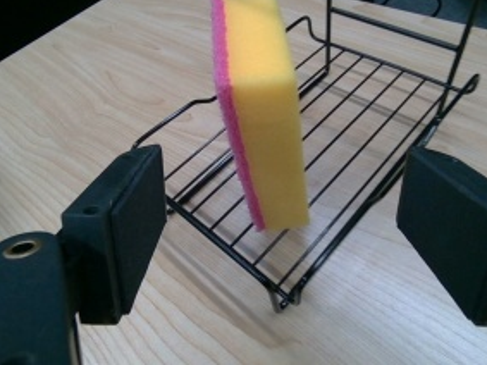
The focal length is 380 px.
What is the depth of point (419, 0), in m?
1.569
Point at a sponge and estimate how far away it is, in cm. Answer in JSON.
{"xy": [252, 54], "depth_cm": 13.9}
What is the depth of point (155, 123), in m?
0.342
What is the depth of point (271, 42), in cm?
14.2
